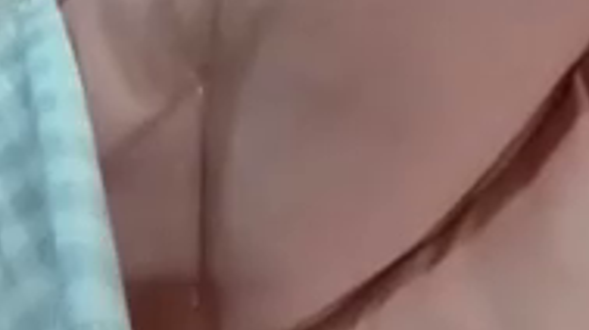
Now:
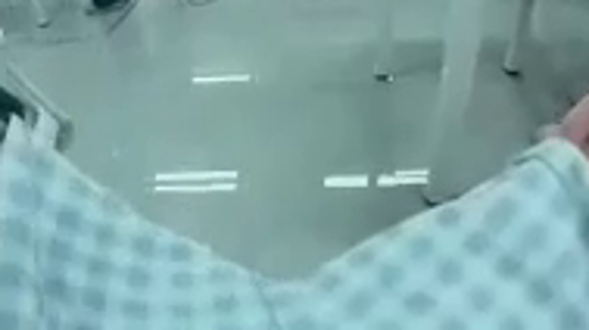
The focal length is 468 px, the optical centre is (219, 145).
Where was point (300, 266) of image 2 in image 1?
hidden
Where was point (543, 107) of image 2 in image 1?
hidden
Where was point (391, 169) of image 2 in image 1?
hidden
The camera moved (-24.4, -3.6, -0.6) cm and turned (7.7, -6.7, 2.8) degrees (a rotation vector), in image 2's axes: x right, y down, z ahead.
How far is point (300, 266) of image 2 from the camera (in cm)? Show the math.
In image 1: hidden, so can't triangulate
Depth ≈ 102.2 cm
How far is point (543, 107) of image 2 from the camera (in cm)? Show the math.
In image 1: hidden, so can't triangulate
Depth ≈ 139.1 cm
